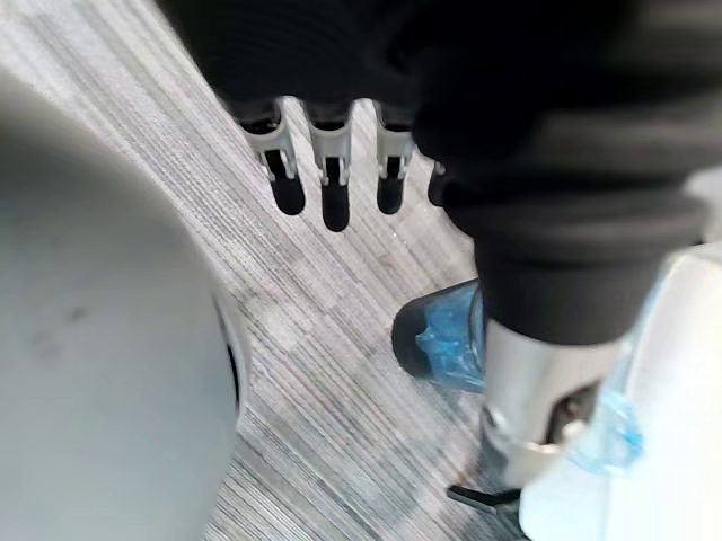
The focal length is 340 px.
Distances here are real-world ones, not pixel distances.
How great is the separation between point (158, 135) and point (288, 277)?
29.4 centimetres

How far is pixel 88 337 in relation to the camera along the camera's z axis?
15.7 centimetres

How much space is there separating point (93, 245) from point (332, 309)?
46.1 cm

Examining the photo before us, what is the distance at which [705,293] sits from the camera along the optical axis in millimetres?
580

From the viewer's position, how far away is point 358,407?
0.620 metres

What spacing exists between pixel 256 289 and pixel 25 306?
1.398 feet

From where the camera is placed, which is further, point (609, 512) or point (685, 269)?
point (685, 269)

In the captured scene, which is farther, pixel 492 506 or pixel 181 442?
pixel 492 506

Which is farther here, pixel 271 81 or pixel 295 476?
pixel 295 476

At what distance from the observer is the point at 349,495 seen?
59.1cm

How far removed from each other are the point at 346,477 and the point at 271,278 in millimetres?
368

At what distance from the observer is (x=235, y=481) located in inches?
20.08

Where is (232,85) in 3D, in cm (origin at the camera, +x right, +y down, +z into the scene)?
(-2.8, -4.0, 7.1)

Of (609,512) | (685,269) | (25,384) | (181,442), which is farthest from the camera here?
(685,269)

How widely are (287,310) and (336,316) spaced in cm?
9.2

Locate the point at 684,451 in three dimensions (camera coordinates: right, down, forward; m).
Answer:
(0.412, 0.225, 0.446)

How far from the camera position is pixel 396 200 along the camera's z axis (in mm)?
166

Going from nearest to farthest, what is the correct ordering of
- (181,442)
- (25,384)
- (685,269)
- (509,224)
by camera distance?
(509,224), (25,384), (181,442), (685,269)

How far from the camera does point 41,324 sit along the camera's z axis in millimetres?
144

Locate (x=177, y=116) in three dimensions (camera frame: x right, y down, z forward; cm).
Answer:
(-31.0, -26.3, 55.0)

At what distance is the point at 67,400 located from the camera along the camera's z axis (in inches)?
5.79

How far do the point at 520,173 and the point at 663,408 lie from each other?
616 mm

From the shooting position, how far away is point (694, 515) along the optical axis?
416mm
